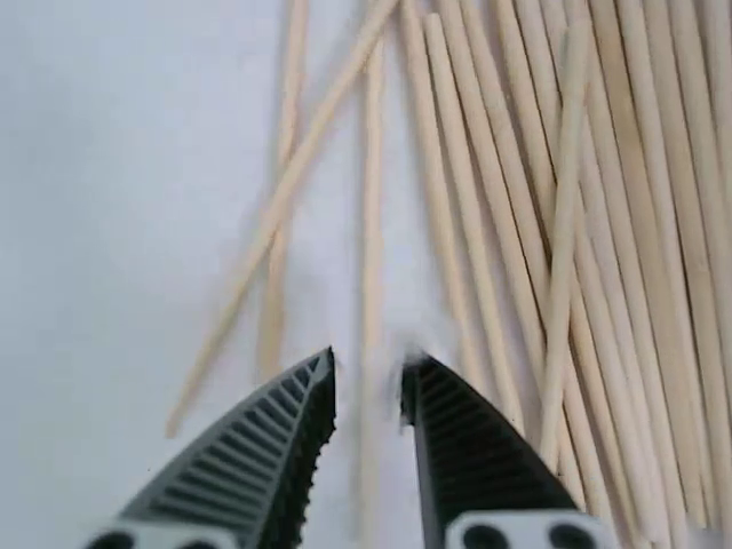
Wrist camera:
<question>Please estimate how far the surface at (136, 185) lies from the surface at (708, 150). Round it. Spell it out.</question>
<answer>sixteen centimetres</answer>
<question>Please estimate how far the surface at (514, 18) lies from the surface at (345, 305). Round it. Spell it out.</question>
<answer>nine centimetres</answer>
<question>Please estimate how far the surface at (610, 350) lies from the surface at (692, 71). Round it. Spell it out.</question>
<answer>seven centimetres</answer>
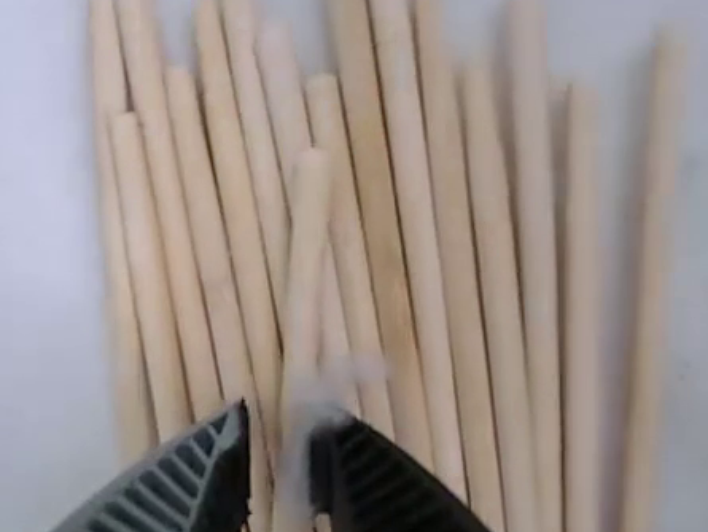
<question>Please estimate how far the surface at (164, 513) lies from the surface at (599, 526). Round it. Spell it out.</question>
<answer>eight centimetres</answer>
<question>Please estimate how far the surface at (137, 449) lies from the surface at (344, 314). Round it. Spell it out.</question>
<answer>four centimetres</answer>
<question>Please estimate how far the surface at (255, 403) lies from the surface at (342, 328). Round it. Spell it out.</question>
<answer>two centimetres</answer>
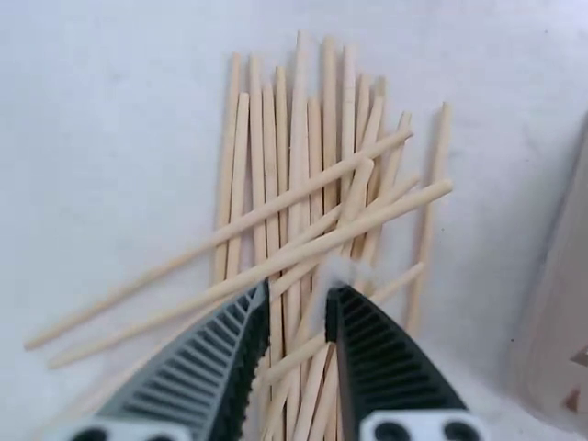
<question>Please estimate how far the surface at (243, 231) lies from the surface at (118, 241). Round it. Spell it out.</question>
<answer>six centimetres</answer>
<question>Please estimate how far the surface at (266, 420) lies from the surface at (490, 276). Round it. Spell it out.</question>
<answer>eleven centimetres</answer>
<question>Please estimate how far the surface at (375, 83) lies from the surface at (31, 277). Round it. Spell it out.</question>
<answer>eighteen centimetres</answer>
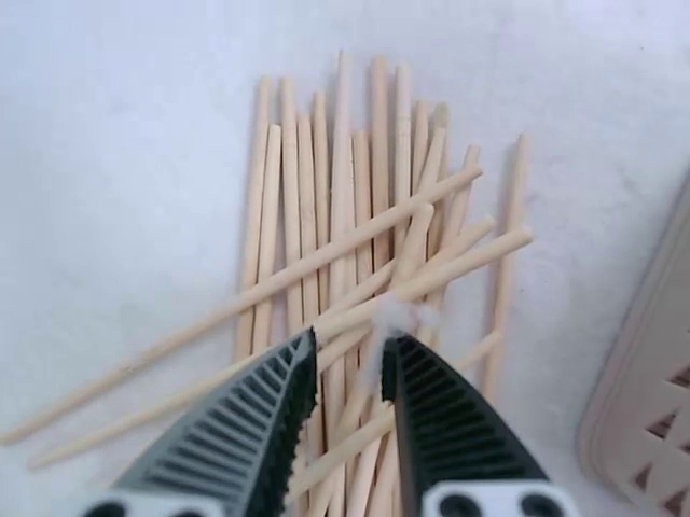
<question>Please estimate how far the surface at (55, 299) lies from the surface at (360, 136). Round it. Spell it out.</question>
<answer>thirteen centimetres</answer>
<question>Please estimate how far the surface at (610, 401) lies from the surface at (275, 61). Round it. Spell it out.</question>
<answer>seventeen centimetres</answer>
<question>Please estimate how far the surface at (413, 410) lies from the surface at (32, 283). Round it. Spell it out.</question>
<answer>fifteen centimetres</answer>
